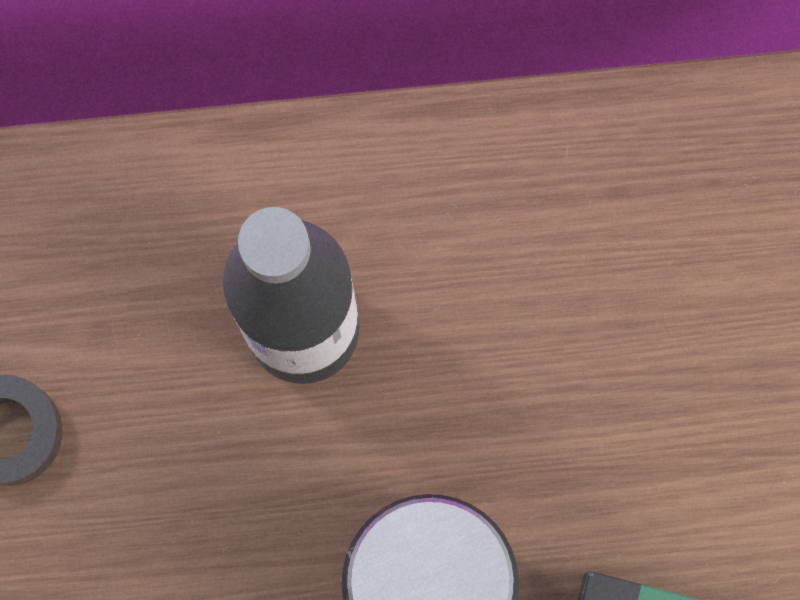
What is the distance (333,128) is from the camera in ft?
3.77

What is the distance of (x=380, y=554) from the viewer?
982 mm

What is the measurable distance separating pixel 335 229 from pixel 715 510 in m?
0.25

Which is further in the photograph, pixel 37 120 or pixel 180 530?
pixel 37 120

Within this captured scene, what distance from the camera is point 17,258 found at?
44.84 inches

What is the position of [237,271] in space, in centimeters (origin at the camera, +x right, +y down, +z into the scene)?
(-7.4, -1.3, 97.0)

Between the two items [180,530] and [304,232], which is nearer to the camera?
[304,232]

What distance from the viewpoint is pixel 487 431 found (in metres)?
1.12

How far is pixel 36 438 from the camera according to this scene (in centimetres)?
110.3

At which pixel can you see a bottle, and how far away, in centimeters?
[292, 296], 95.0 centimeters

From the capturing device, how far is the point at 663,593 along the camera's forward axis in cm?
106.5

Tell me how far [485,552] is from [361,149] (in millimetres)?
265

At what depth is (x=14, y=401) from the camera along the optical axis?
1.12 m

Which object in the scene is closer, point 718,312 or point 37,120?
point 718,312

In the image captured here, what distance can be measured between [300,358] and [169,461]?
0.408 ft

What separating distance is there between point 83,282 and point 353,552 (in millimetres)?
247

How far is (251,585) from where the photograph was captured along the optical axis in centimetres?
110.8

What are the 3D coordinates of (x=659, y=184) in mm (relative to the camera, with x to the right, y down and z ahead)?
(140, -62, 1142)
